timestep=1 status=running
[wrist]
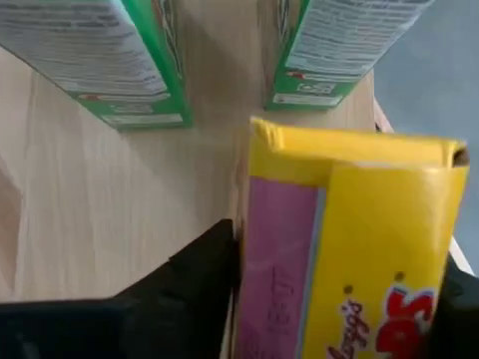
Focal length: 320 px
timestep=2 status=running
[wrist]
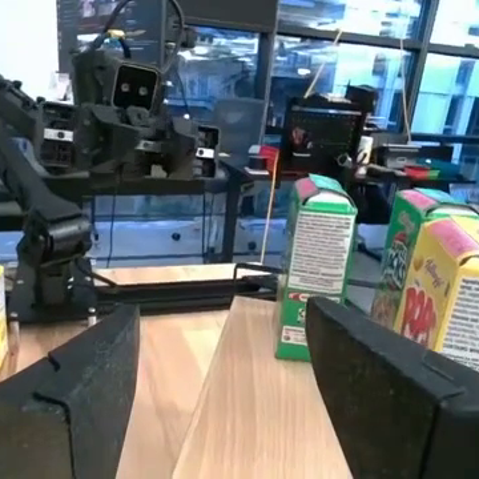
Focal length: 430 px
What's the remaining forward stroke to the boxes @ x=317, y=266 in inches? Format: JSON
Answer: {"answer_in": 6.8}
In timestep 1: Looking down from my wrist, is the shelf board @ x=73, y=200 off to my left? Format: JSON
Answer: {"answer": true}
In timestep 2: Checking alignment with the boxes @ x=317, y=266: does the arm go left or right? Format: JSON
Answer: {"answer": "right"}
